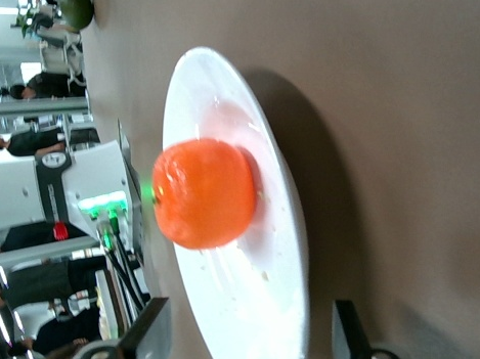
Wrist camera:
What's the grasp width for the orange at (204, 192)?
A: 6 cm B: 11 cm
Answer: A
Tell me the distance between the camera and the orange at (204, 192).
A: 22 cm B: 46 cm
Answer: A
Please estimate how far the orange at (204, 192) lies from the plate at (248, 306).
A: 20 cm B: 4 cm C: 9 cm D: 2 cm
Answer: C
